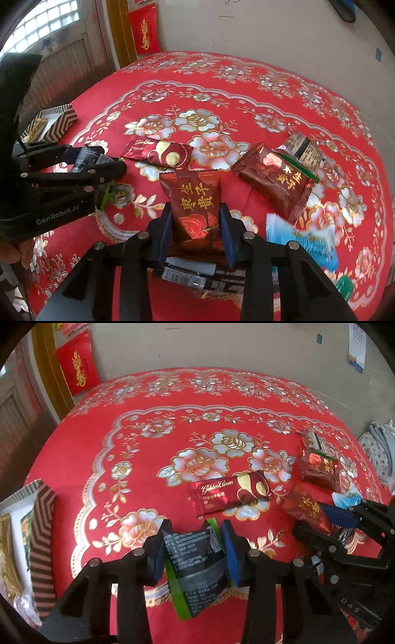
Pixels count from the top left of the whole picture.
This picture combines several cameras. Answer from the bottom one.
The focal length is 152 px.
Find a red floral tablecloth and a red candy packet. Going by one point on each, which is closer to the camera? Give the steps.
Red floral tablecloth: pixel (148, 409), depth ≈ 23.4 cm
Red candy packet: pixel (229, 493), depth ≈ 14.0 cm
Comparison: 14.0 < 23.4
Closer to the camera: red candy packet
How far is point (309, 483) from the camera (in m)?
0.157
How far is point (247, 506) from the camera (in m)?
0.142
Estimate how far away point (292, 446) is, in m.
0.192
